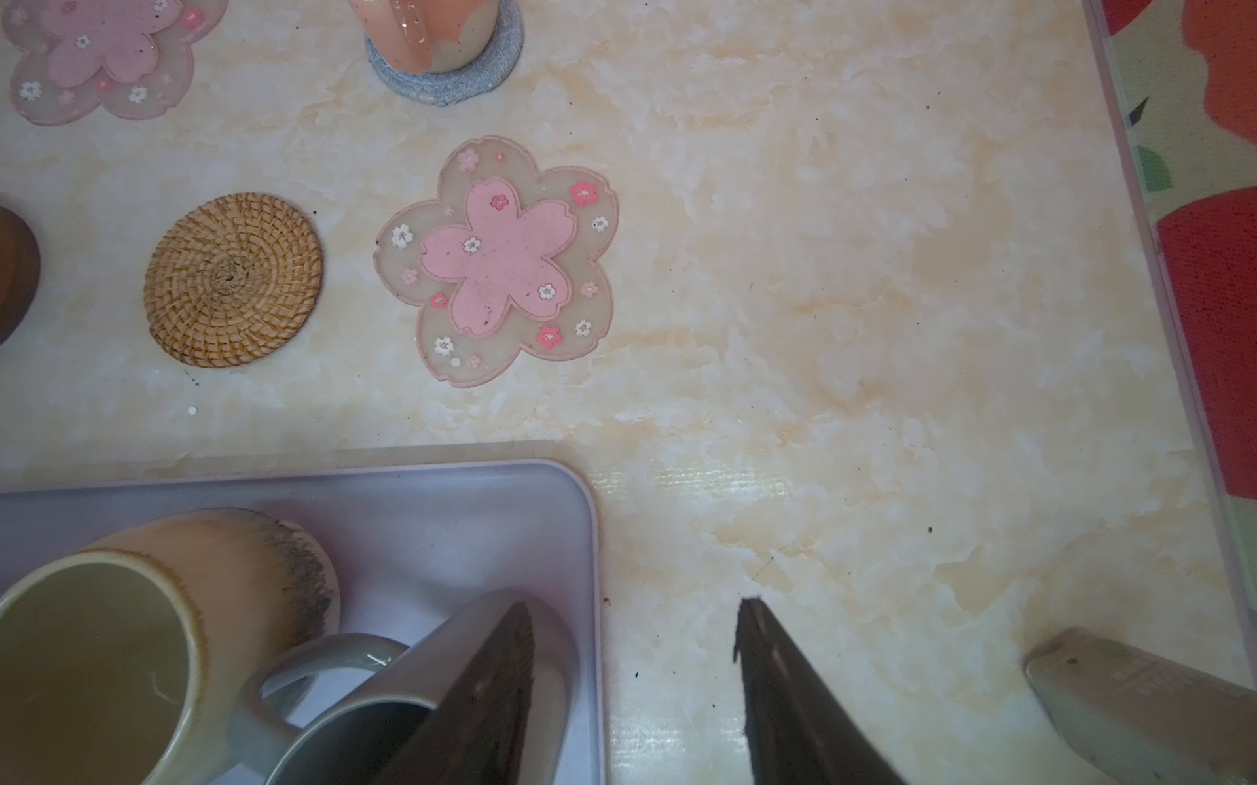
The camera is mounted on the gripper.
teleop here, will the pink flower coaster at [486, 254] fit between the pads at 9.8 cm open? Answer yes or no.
no
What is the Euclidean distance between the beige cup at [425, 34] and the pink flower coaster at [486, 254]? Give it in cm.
11.5 cm
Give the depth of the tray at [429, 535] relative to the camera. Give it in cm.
24.5 cm
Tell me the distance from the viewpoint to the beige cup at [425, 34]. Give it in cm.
24.6 cm
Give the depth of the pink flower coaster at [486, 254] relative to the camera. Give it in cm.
27.7 cm
